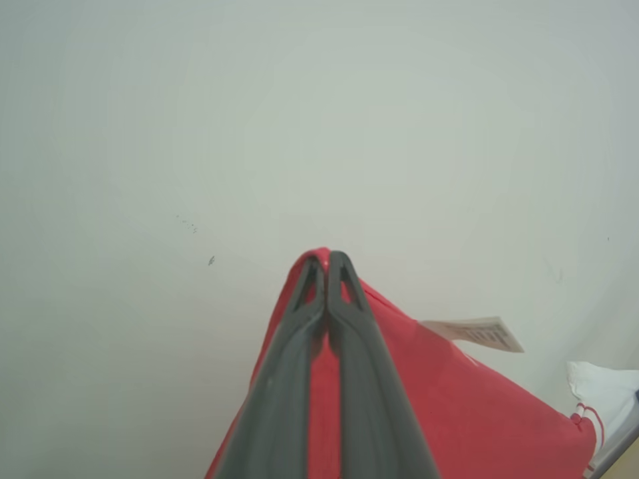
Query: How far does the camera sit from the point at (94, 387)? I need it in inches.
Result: 11.1
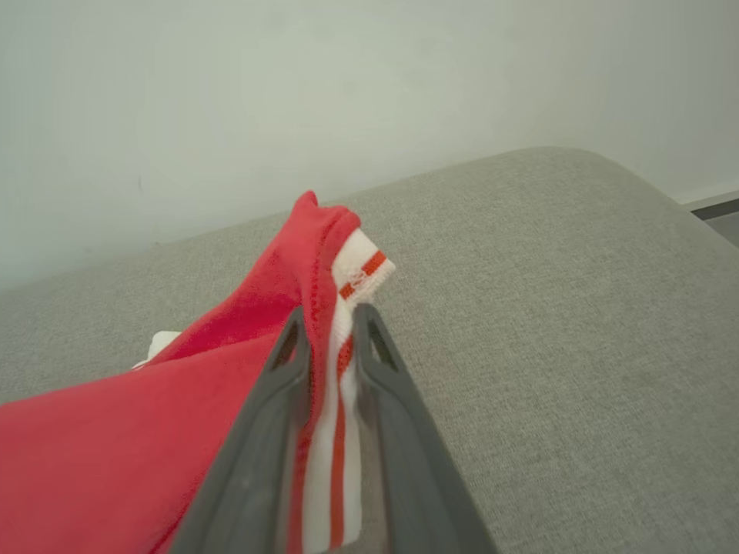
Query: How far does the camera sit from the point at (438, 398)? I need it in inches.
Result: 7.5
